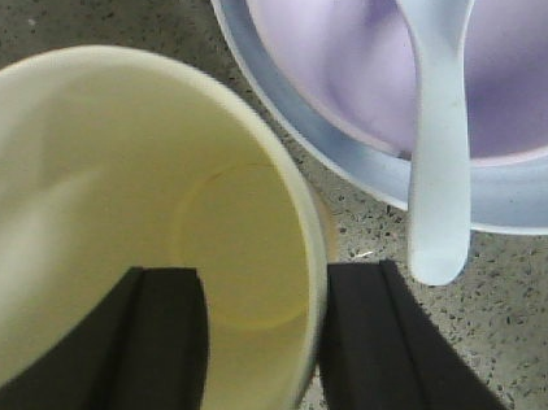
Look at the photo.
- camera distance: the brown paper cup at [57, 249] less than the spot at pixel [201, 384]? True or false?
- False
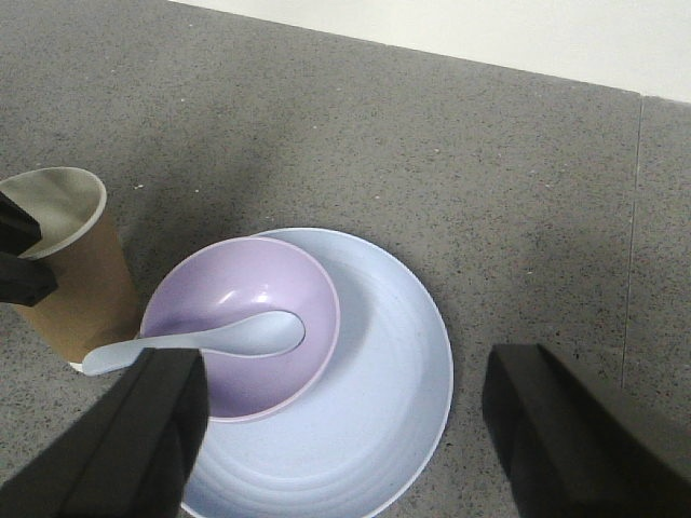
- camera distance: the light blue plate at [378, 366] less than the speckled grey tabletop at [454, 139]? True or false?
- True
